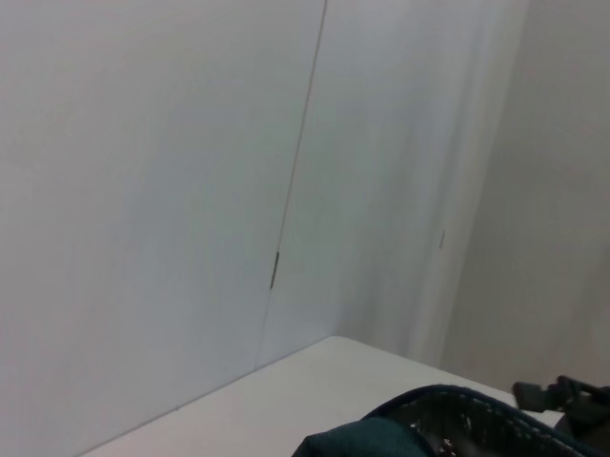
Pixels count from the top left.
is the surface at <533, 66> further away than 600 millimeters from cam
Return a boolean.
True
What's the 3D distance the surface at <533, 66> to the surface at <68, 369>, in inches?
58.4 inches.
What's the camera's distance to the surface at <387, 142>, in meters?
0.858 meters.
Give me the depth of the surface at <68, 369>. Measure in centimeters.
41.4 centimeters.
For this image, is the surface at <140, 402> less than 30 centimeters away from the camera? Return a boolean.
False
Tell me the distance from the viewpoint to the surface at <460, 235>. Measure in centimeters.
150.6 centimeters.
